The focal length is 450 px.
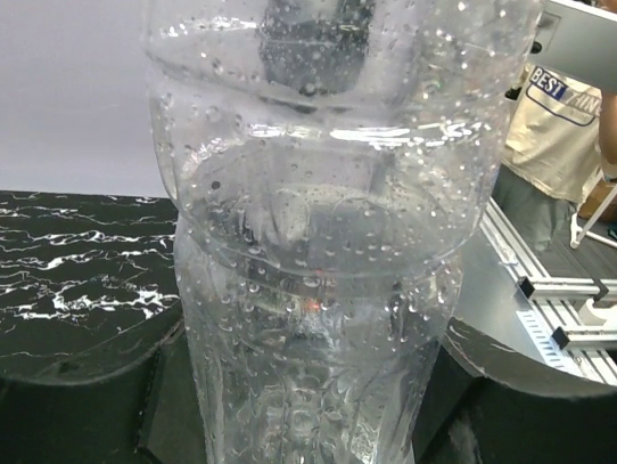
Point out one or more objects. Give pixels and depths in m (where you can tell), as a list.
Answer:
- person (592,94)
- bottle (309,300): 0.080 m

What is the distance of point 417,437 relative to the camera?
0.100m

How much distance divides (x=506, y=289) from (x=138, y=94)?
2.413ft

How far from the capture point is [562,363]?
67.8 cm

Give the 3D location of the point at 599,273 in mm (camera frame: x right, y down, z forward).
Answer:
(1546, 218, 2296)

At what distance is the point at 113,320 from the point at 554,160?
1.137m

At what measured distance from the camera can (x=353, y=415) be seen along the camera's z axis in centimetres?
9.1

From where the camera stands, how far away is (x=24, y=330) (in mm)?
579

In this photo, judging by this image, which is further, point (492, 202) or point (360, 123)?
point (492, 202)

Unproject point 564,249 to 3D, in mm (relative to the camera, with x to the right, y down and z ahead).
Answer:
(1424, 95, 2418)

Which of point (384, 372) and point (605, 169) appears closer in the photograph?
point (384, 372)

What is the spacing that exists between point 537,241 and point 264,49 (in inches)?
55.30

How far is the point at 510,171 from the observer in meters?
1.280

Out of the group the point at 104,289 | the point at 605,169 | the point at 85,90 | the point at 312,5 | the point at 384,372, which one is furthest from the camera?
the point at 605,169

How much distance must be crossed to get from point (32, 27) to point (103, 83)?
11.8 cm

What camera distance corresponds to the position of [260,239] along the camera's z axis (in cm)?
7.8

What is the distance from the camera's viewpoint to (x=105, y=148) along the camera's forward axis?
0.810 meters

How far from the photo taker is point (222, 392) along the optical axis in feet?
0.311
